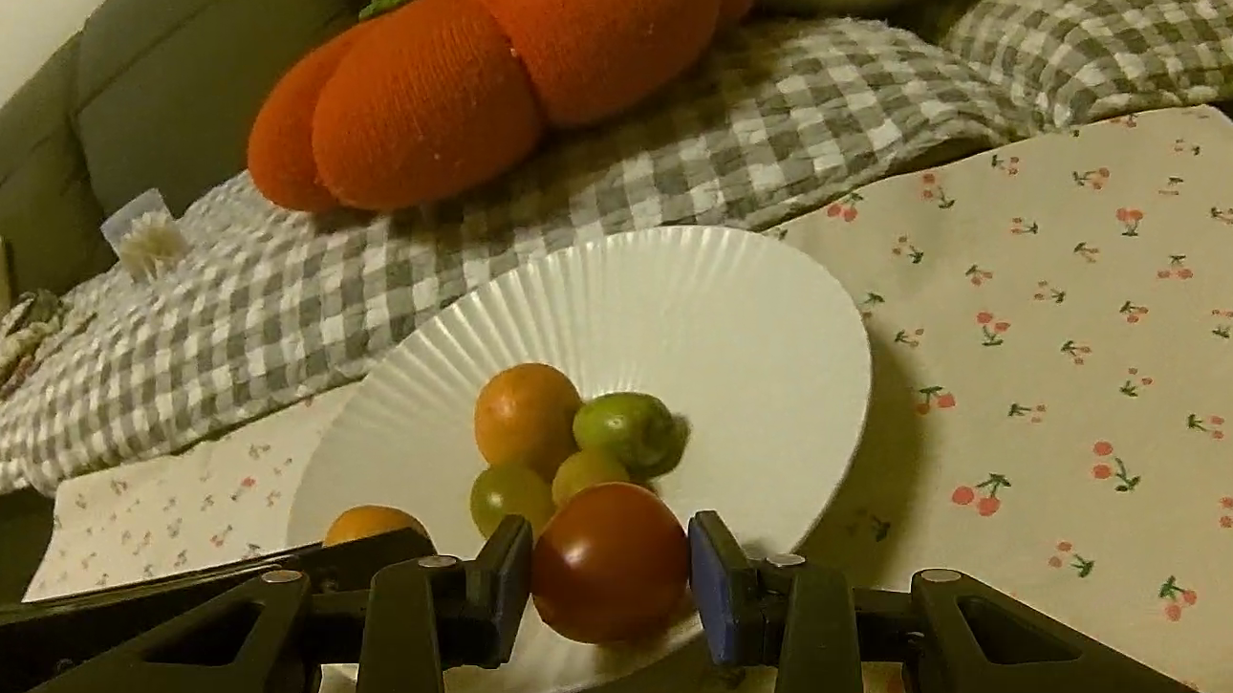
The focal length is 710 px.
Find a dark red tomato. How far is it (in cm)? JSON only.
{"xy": [611, 561], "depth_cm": 12.7}
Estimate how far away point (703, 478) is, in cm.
22.5
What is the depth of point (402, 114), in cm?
32.5
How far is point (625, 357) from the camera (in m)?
0.281
